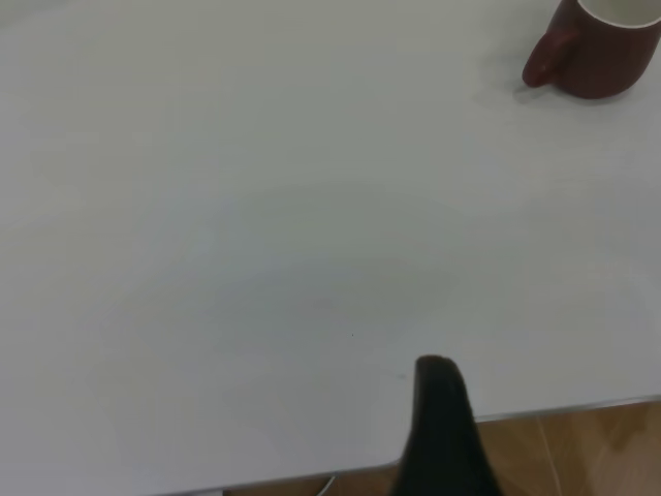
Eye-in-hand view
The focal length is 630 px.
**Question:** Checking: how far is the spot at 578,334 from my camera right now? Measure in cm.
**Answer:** Around 49.5 cm.

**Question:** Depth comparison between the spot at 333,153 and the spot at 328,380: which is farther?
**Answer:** The spot at 333,153.

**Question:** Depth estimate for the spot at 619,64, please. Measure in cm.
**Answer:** Around 54.2 cm.

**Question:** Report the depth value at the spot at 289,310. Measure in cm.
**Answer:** Around 50.6 cm.

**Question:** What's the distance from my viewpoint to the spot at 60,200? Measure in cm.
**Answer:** Around 55.2 cm.

